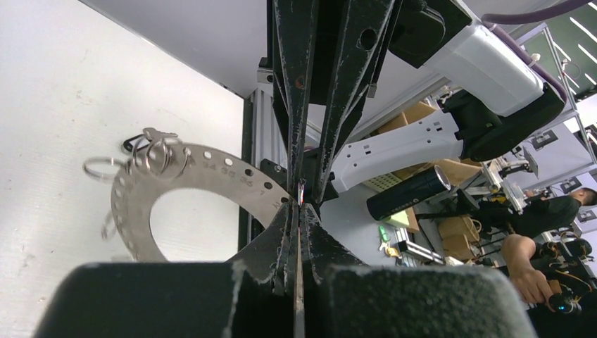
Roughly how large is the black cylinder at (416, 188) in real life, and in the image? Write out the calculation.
True size: about 21.5 cm
Edge pixels: (369, 212), (445, 175)
Size in pixels = sqrt((445 - 369)^2 + (212 - 175)^2) = 85 px
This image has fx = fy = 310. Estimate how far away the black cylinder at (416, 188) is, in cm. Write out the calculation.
Depth = focal length * true size / size in pixels = 310 * 21.5 / 85 = 78.4 cm
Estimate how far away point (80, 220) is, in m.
0.335
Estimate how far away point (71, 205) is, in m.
0.335
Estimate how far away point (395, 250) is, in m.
0.826
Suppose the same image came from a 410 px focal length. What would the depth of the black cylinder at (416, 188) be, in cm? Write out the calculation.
Depth = focal length * true size / size in pixels = 410 * 21.5 / 85 = 103.7 cm
